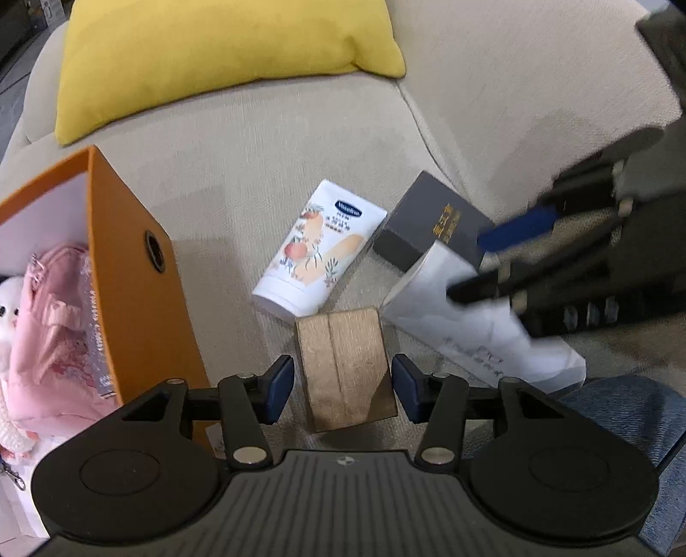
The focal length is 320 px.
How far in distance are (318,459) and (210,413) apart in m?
0.044

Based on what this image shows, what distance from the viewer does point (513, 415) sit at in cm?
7.1

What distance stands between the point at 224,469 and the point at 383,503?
0.034 meters

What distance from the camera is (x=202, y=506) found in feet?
0.141

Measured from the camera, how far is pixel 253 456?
6.1 cm

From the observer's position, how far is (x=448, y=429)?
2.75 inches

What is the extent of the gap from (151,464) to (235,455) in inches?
0.77

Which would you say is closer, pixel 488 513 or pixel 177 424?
pixel 488 513

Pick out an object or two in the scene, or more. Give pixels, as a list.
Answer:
- orange box (141, 283)
- yellow cushion (223, 56)

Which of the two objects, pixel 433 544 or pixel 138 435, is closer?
pixel 433 544

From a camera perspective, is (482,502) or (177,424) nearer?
(482,502)

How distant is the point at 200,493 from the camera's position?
0.150ft

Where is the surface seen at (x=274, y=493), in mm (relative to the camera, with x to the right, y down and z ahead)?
(-14, 40, 50)

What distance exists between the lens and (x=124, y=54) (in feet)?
0.595

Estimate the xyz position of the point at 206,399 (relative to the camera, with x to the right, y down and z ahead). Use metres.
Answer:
(-0.043, 0.035, 0.085)

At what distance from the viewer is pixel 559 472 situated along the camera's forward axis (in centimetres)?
4.7

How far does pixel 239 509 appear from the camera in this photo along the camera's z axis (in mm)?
45

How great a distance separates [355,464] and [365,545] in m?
0.022
